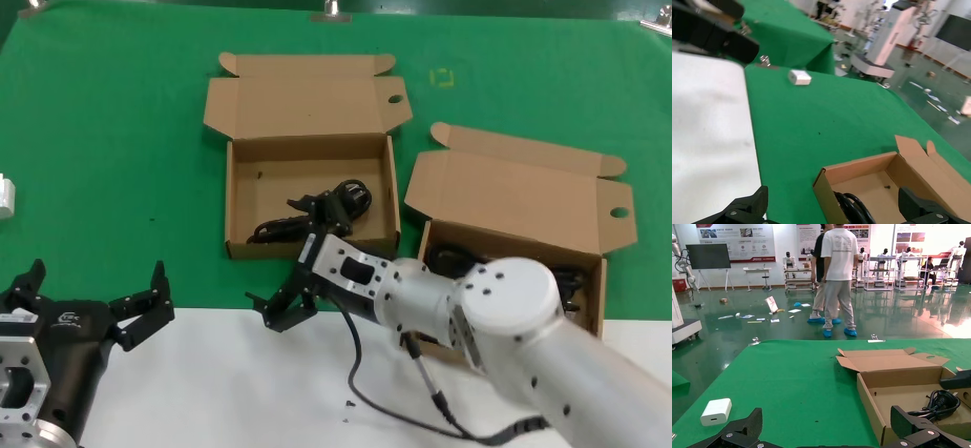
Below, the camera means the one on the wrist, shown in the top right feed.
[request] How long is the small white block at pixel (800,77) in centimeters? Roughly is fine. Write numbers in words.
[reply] Seven centimetres
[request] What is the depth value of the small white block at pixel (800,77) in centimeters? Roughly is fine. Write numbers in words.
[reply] Fifty-four centimetres
